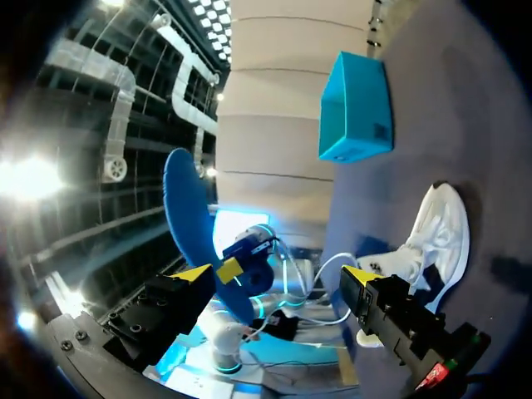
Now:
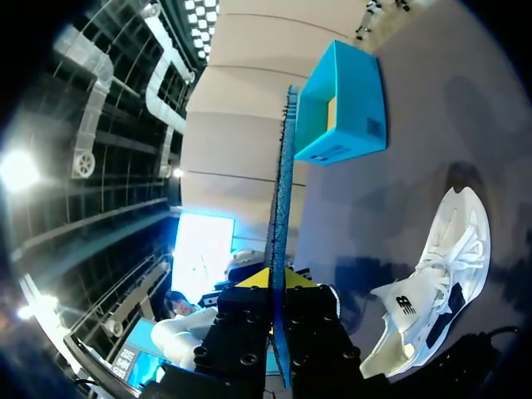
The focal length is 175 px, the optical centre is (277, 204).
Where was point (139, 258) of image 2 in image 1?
[174, 254]
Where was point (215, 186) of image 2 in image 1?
[250, 184]
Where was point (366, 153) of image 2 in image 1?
[378, 153]
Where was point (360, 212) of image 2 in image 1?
[374, 205]
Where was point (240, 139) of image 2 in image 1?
[271, 138]
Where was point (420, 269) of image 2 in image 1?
[400, 249]
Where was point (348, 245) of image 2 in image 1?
[365, 235]
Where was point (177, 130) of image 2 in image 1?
[207, 130]
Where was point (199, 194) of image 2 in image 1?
[235, 192]
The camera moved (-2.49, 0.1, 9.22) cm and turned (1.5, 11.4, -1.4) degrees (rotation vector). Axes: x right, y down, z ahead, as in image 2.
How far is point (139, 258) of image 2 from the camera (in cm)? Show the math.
Match in image 1: (174, 254)
Lens distortion: too large to triangulate
Estimated depth ≈ 470.3 cm
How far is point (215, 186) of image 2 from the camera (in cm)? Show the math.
Match in image 1: (250, 184)
Lens distortion: small
Without the rotation = (250, 184) rotated by (-1.5, -11.4, 1.4) degrees = (213, 187)
Shift in x = 213 - 215 = -2 px, too small to triangulate
Estimated depth ≈ 184.7 cm
